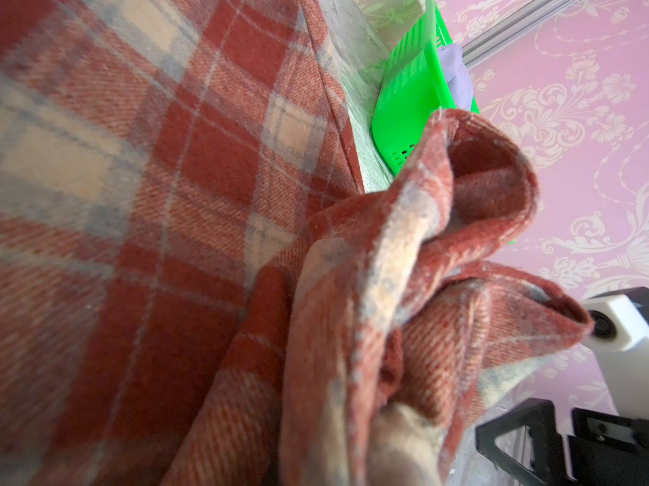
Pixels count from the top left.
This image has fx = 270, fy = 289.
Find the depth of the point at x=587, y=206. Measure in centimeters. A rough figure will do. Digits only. 51
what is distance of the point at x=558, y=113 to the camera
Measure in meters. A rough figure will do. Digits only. 0.54
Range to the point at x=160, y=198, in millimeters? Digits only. 108
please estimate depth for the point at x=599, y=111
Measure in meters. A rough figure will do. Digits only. 0.50
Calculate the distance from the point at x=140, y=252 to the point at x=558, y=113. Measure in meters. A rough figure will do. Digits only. 0.73
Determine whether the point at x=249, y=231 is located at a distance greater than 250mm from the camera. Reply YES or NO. NO.
